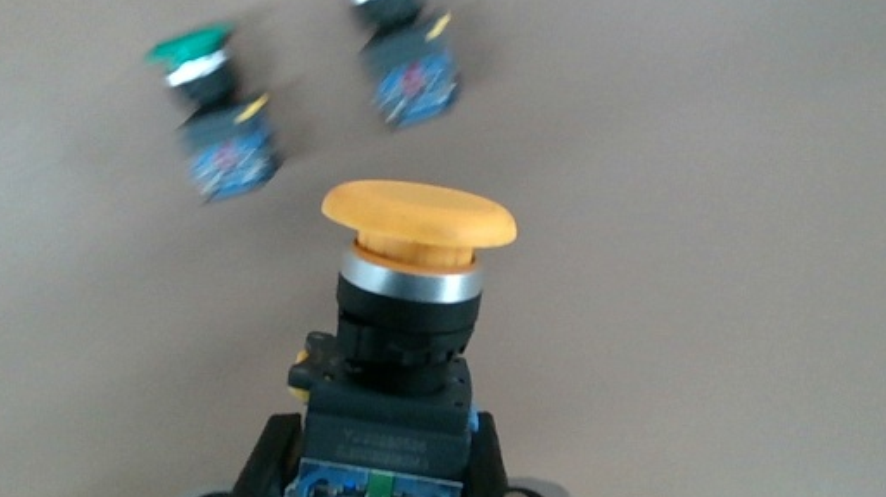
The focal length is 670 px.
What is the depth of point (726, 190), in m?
0.346
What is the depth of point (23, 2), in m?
0.333
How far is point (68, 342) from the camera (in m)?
0.402
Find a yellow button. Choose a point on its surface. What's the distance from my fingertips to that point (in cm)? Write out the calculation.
Where the fingertips would meet: at (379, 447), depth ≈ 16.4 cm
Yellow button: at (422, 226), depth ≈ 12.7 cm
Ahead = object depth − fingertip depth = 12.7 − 16.4 = -3.7 cm
Right of the fingertips ≈ 1.1 cm
Down from the fingertips ≈ -5.6 cm
Distance = √(ahead² + right² + down²) = √((-3.7)² + 1.1² + (-5.6)²) = 6.8 cm
